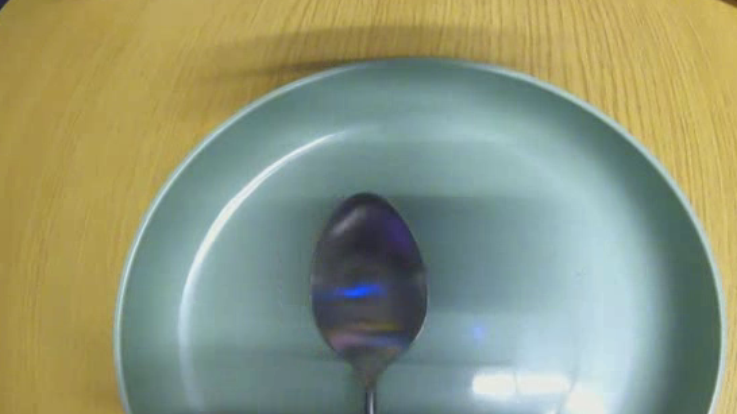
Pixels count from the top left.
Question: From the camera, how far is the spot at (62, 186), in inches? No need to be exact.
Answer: About 8 inches

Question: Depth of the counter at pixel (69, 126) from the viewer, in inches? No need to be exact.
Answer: About 8 inches

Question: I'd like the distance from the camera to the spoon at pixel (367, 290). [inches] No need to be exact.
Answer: About 5 inches

